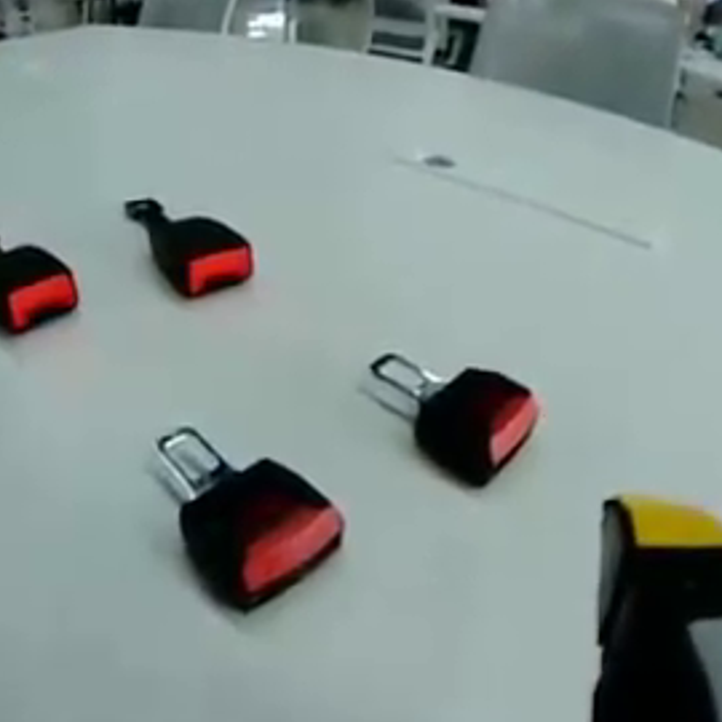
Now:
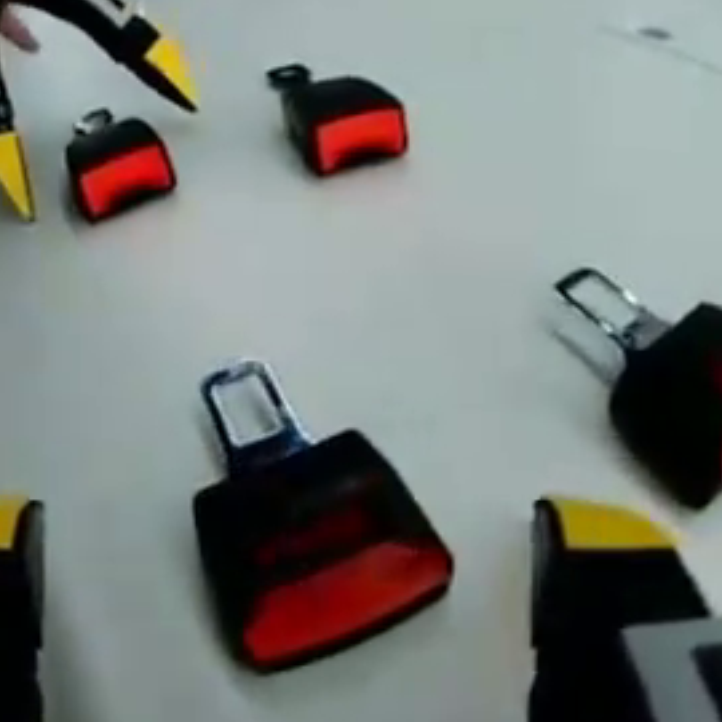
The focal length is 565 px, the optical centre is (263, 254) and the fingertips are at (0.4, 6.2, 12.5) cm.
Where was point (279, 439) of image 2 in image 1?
[220, 469]
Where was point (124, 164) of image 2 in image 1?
[40, 287]
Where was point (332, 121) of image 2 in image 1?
[199, 258]
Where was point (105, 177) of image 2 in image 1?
[26, 297]
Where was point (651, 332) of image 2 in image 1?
[433, 389]
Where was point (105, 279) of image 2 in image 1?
[35, 378]
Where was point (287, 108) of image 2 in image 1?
[154, 241]
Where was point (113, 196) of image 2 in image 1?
[32, 312]
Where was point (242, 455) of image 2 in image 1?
[202, 480]
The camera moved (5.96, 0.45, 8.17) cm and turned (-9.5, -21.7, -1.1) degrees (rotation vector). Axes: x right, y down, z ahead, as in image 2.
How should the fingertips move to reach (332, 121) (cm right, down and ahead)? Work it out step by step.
Match in image 1: (199, 258)
Lens distortion: small
With the camera's turn undone = (199, 258) rotated by (9.5, 21.7, 1.1) degrees = (419, 162)
Disparity in x = 419 - 332 = 87 px
Pixels from centre = 419 - 263 = 156 px
Depth = (focal length · move right - pixels from centre · move ahead) / disparity = (565 · 5.96 - 156 · 8.17) / 87 = (3367.4 - 1274.52) / 87 = 2092.88 / 87 = 24.1 cm
Right of the camera = (x - centre x) · depth / focal length = (332 - 263) · 24.1 / 565 = 2.9 cm
Down from the camera = (y - centre y) · depth / focal length = (121 - 254) · 24.1 / 565 = -5.7 cm
Offset = (right, down, depth) - fingertips = (2.9, -5.7, 24.1) - (0.4, 6.2, 12.5) = (2.5, -11.9, 11.6) cm
Would closing now pinch that exact spot? no
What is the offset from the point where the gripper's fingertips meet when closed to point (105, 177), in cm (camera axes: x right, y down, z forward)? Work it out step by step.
Match in image 1: (26, 297)
Lens distortion: too large to triangulate
Depth by eye ≈ 26.0 cm
Right of the camera ≈ -7.5 cm
Down from the camera ≈ -3.7 cm
Offset = (right, down, depth) - fingertips = (-7.5, -3.7, 26.0) - (0.4, 6.2, 12.5) = (-7.9, -9.9, 13.5) cm
Would closing now pinch that exact spot? no
